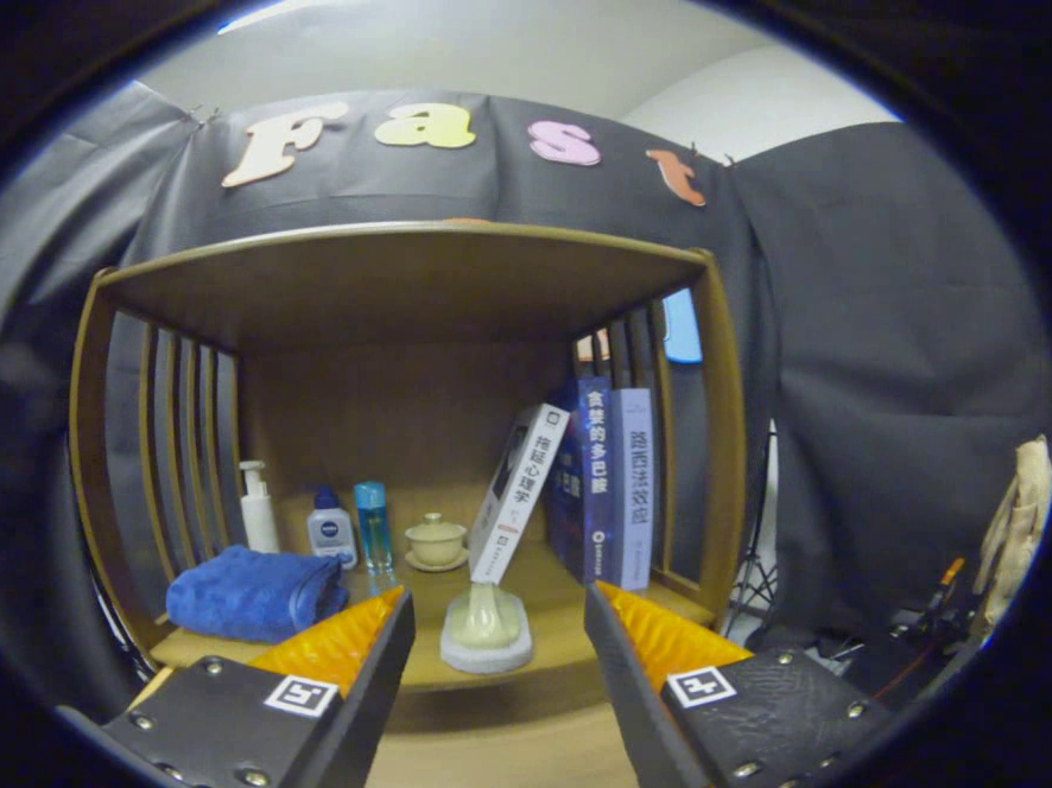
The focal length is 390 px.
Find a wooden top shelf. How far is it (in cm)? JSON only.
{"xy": [409, 280], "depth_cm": 32.4}
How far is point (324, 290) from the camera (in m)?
0.316
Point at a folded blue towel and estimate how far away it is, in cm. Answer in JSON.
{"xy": [253, 595], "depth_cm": 27.1}
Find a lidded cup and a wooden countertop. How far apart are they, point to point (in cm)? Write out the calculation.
Lidded cup: pixel (436, 540), depth ~ 45.7 cm
Wooden countertop: pixel (563, 583), depth ~ 42.2 cm
Difference in the image plane ~ 15.9 cm
Depth difference = 45.7 - 42.2 = 3.5 cm
Straight-line distance = sqrt(difference in the image plane**2 + depth difference**2) = sqrt(15.9**2 + 3.5**2) = 16.3 cm
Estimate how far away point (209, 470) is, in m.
0.390
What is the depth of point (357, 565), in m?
0.497
